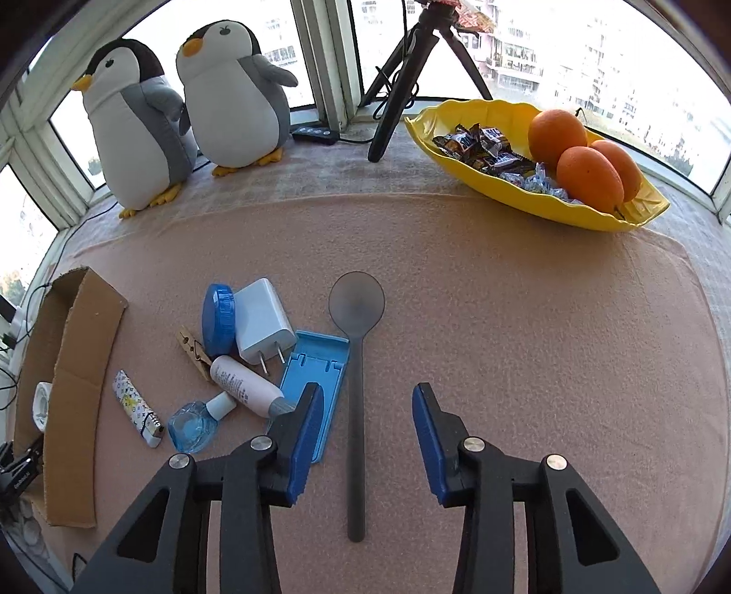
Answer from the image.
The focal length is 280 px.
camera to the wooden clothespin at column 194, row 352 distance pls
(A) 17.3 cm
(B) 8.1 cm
A
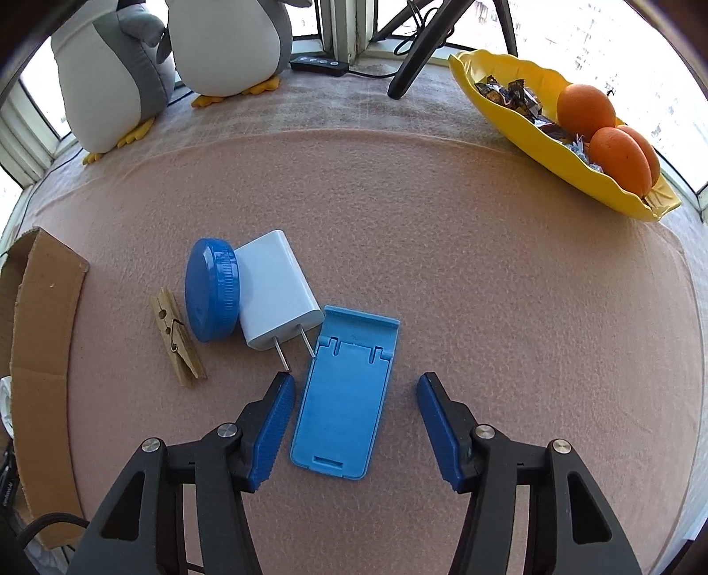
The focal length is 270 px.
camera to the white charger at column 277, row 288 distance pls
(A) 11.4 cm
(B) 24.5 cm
A
